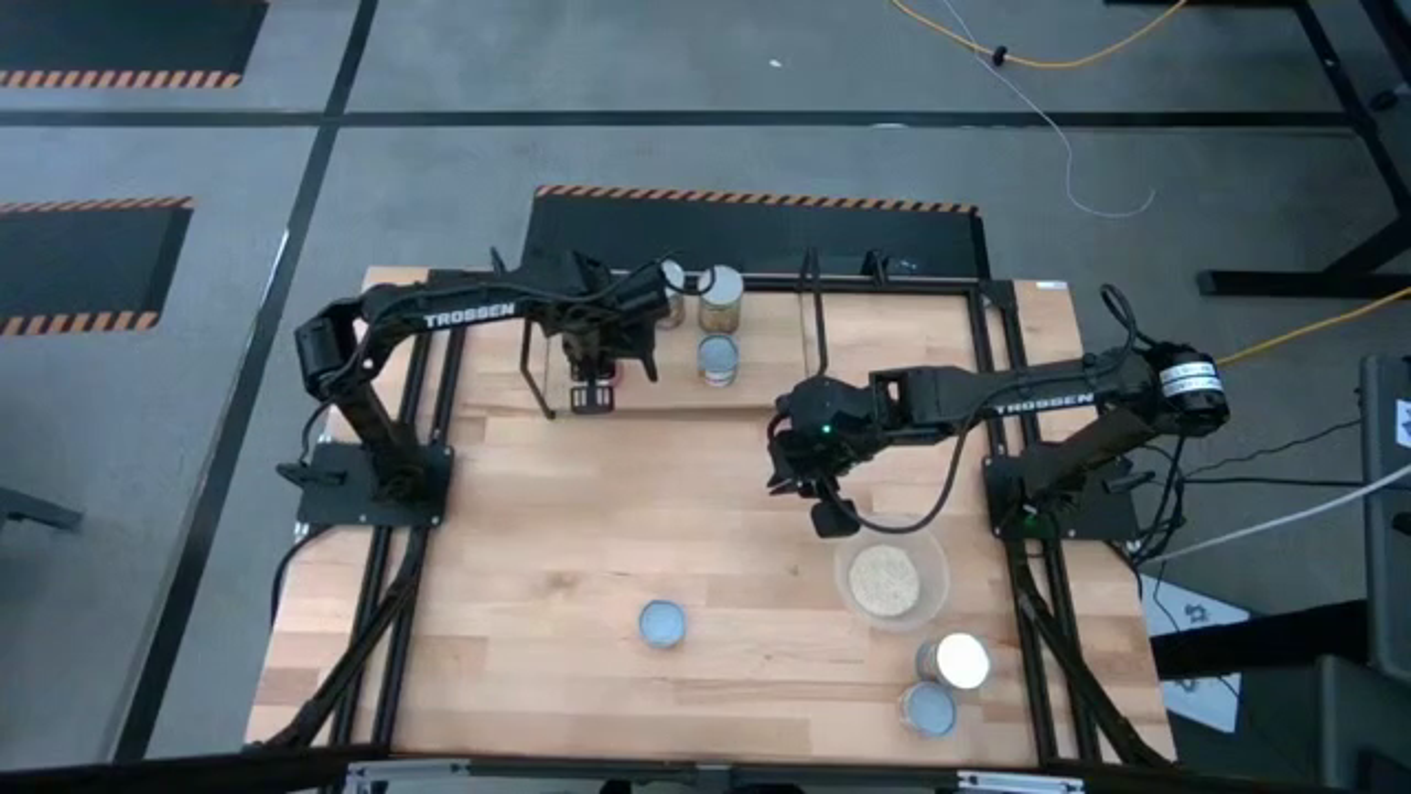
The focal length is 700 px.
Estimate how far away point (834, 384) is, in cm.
72.1
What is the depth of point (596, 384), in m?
0.898
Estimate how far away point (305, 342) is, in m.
0.691
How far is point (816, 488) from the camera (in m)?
0.831
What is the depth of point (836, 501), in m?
0.818
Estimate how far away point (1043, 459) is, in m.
0.903
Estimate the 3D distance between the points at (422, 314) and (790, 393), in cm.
43.2
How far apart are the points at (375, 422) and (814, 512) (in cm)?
52.1
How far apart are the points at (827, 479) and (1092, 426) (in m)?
0.314
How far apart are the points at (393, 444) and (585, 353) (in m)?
0.266
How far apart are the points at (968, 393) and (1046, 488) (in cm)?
28.1
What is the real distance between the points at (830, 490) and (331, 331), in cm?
56.4
